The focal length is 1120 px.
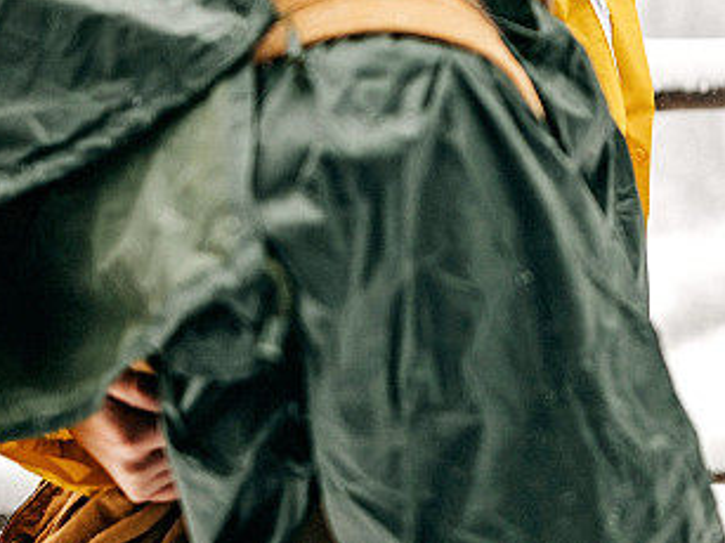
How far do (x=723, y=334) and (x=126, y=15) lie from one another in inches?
461

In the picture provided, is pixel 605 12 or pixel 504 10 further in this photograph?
pixel 605 12

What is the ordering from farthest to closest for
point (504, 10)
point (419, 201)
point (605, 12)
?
1. point (605, 12)
2. point (504, 10)
3. point (419, 201)

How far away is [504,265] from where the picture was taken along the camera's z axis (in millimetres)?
731

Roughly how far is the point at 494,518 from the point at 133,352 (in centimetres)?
25

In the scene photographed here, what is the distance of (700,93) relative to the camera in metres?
1.76

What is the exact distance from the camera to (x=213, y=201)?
75 centimetres

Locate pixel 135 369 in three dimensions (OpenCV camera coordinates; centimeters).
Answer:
(-16, 7, 89)

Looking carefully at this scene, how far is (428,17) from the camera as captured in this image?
76 centimetres

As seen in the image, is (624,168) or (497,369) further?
(624,168)

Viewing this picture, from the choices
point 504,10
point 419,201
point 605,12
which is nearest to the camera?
point 419,201

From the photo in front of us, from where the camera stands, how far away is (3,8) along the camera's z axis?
850 mm

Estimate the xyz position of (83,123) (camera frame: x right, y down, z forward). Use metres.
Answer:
(-0.18, -0.10, 0.79)

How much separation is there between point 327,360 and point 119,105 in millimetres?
225

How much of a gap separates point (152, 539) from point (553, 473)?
1.39 feet

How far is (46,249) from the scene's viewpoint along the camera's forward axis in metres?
0.83

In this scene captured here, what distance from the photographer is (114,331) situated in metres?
0.79

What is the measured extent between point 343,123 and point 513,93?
4.8 inches

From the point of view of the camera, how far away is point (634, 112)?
4.62ft

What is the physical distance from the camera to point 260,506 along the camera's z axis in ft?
2.64

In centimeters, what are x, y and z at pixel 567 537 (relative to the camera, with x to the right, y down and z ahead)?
(14, 18, 76)

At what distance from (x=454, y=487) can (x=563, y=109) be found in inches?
11.4

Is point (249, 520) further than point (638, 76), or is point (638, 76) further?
point (638, 76)
